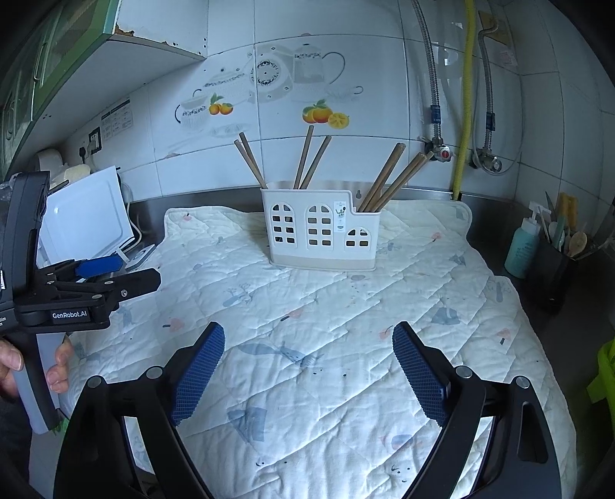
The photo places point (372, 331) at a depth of 28.3 cm.
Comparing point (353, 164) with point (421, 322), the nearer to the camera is point (421, 322).
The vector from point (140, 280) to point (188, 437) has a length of 16.1 cm.
